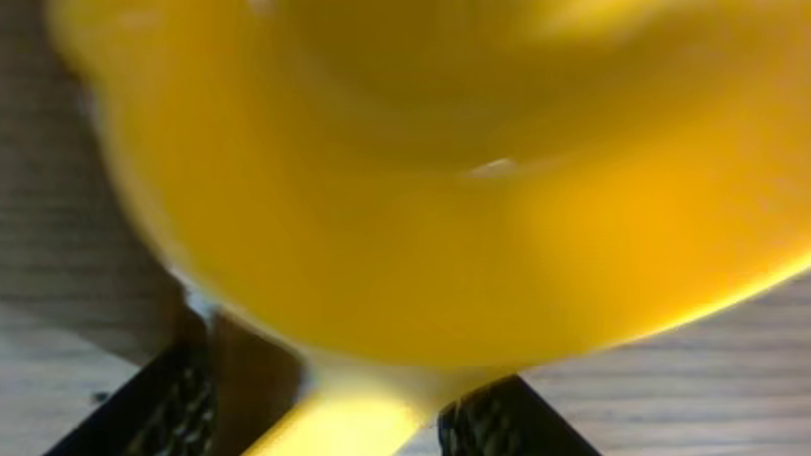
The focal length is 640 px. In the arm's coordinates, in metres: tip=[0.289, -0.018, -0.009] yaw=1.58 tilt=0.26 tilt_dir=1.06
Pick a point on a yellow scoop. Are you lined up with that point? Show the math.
Yellow scoop: at (510, 53)
Spot straight below the gripper: (326, 380)
Offset right in the image ≈ 0.020 m
Offset up in the image ≈ 0.052 m
Image right, in the arm's axes = (cos(yaw), sin(yaw)) = (cos(1.58), sin(1.58)) = (-0.009, 1.000)
Image up, in the arm's axes = (-sin(yaw), cos(yaw)) = (-1.000, -0.009)
Move = offset right × image right + offset up × image up = 0.020 × (-0.009, 1.000) + 0.052 × (-1.000, -0.009) = (-0.052, 0.020) m
New position = tip + move = (0.289, -0.018) + (-0.052, 0.020) = (0.237, 0.002) m
Length of the move = √((-0.052)² + 0.020²) = 0.056 m
Lined up (within 0.02 m)? 0.056 ≥ 0.02, so no
